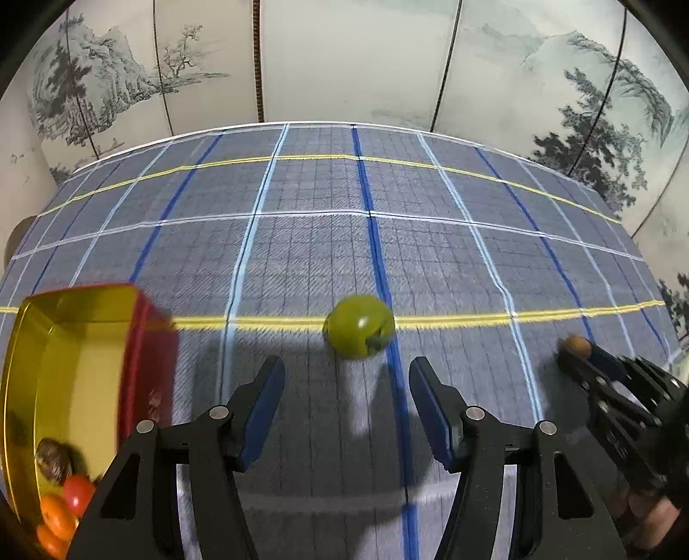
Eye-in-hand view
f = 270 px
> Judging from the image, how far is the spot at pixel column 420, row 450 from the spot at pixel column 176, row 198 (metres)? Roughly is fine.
Approximately 0.31 meters
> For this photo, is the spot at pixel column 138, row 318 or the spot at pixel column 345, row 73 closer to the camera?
The spot at pixel column 138, row 318
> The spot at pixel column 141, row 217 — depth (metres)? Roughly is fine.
Approximately 0.22 meters
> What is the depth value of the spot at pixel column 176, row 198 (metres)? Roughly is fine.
Approximately 0.23 meters
